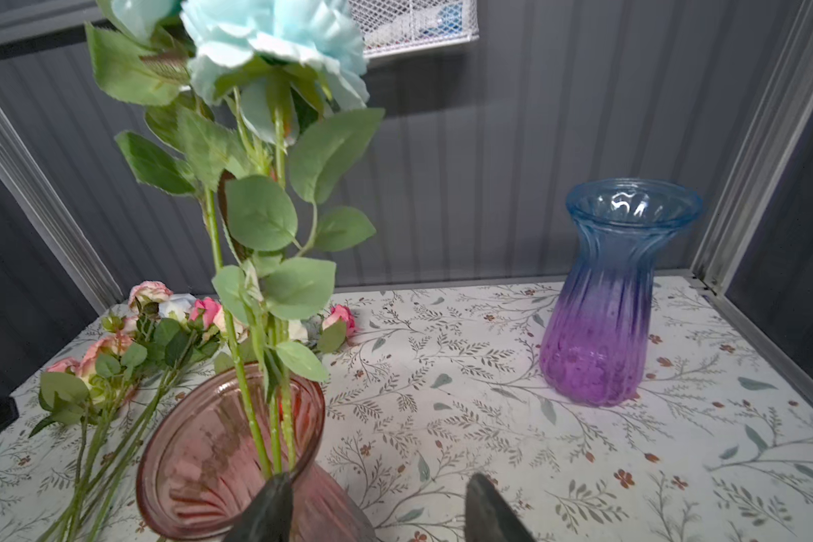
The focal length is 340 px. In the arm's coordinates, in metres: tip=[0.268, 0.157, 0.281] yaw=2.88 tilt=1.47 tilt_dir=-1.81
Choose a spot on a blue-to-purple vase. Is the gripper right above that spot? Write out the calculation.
Blue-to-purple vase: at (597, 301)
Spot straight below the gripper: below the picture
Offset right in the picture ≈ 0.204 m
Offset up in the picture ≈ 0.231 m
Picture right, in the arm's axes = (cos(yaw), sin(yaw)) = (cos(2.88), sin(2.88)) = (-0.966, 0.259)
Picture up, in the arm's axes = (-sin(yaw), cos(yaw)) = (-0.259, -0.966)
Move = offset right * picture right + offset up * picture up = 0.204 * (-0.966, 0.259) + 0.231 * (-0.259, -0.966) = (-0.257, -0.170) m
Target = tip + move = (0.268, 0.157) + (-0.257, -0.170) = (0.011, -0.013) m
Distance to move = sqrt((-0.257)^2 + (-0.170)^2) = 0.308 m
Lined up (within 0.02 m)? 0.308 >= 0.02, so no
